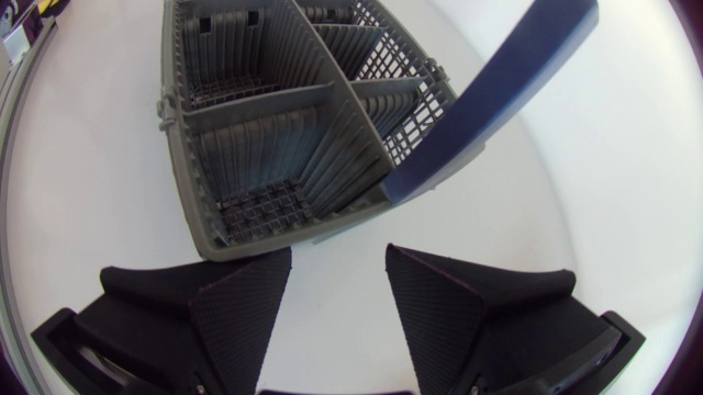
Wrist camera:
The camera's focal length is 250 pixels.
sensor-to-pixel (x=238, y=80) distance: 0.211 meters
pixel (x=536, y=180) minus pixel (x=505, y=246) depth: 0.101 meters
pixel (x=549, y=184) or pixel (x=489, y=209) farther away: pixel (x=549, y=184)
